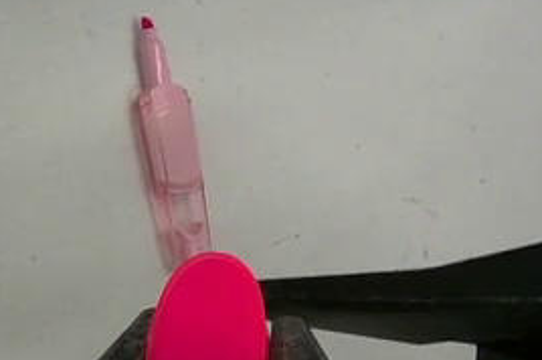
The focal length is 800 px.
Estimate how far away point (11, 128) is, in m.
0.319
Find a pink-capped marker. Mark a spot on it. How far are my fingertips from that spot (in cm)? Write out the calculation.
Where the fingertips would meet: at (225, 331), depth: about 14.9 cm
Pink-capped marker: at (162, 108), depth: about 35.6 cm
Forward = object depth - fingertip depth = 35.6 - 14.9 = 20.7 cm
Right of the fingertips: about -3.5 cm
Down from the fingertips: about -7.7 cm
Distance = sqrt(forward^2 + right^2 + down^2) = sqrt(20.7^2 + (-3.5)^2 + (-7.7)^2) = 22.4 cm
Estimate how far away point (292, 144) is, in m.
0.427
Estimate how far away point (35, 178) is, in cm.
32.6
